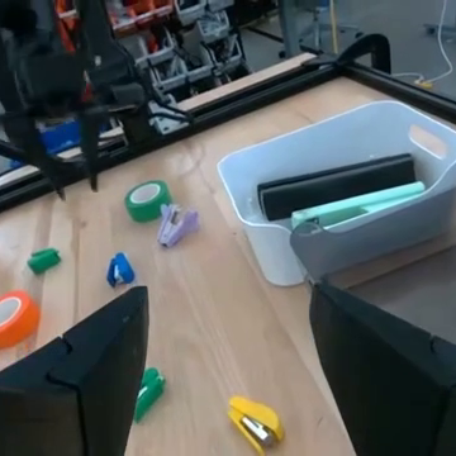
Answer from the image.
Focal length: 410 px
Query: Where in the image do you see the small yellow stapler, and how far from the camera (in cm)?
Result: <253, 422>, 27.2 cm
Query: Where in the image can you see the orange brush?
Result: not visible
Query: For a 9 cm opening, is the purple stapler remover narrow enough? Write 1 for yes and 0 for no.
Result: 1
